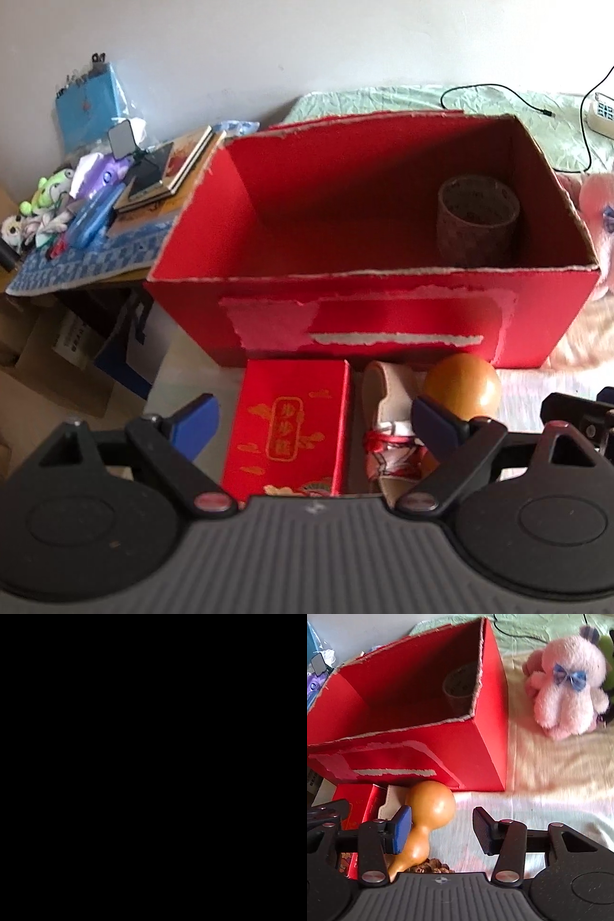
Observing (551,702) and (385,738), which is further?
(551,702)

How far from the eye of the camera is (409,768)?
245 mm

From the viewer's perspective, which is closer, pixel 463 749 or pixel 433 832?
pixel 463 749

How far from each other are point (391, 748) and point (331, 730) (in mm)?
217

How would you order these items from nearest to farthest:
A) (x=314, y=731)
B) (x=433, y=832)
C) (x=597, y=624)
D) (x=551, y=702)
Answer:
1. (x=551, y=702)
2. (x=433, y=832)
3. (x=314, y=731)
4. (x=597, y=624)

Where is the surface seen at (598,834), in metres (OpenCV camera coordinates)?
(0.145, 0.071, 0.200)

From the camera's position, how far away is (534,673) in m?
0.261

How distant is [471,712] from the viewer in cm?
16.7

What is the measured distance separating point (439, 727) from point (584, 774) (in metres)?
0.178

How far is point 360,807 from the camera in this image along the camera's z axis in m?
0.274

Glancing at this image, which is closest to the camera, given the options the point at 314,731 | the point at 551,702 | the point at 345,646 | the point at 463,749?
the point at 463,749

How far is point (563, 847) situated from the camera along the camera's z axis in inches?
2.84

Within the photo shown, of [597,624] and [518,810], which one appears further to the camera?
[597,624]

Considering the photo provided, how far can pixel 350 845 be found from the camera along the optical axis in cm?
8.2

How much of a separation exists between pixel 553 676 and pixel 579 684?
33 millimetres

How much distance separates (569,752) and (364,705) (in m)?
0.391

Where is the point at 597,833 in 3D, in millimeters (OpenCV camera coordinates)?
(144, 70, 201)

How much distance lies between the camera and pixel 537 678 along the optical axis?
256mm

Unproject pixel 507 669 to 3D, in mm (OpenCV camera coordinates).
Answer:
(85, -173, 374)

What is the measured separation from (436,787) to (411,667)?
21.7cm

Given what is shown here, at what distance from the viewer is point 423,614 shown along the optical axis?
24.95 inches

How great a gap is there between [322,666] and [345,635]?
0.168 meters

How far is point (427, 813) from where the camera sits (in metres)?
0.232
